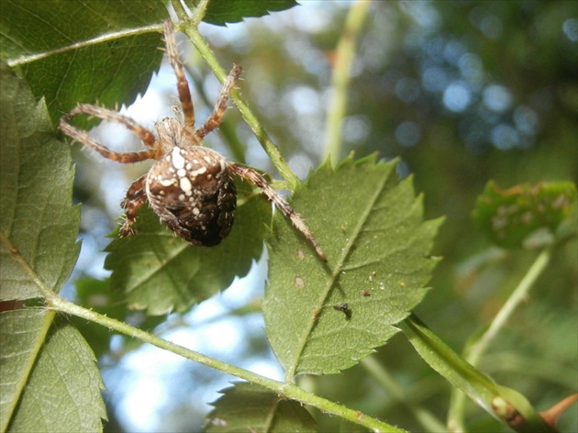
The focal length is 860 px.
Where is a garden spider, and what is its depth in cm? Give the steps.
Pixel: (183, 168)
Edge pixels: (79, 104), (325, 260)
Apparent size = sqrt((325 - 79)**2 + (260 - 104)**2) = 291 px
Real size ~ 3.0 cm
Depth = focal length * real size / apparent size = 860 * 3.0 / 291 = 8.9 cm
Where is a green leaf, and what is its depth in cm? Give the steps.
Pixel: (351, 272)
Edge pixels: (287, 378), (394, 163)
Apparent size = sqrt((394 - 287)**2 + (378 - 163)**2) = 240 px
Real size ~ 2.1 cm
Depth = focal length * real size / apparent size = 860 * 2.1 / 240 = 7.5 cm
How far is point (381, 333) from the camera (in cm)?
7.4
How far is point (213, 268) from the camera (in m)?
0.090
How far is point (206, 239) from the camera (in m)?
0.086
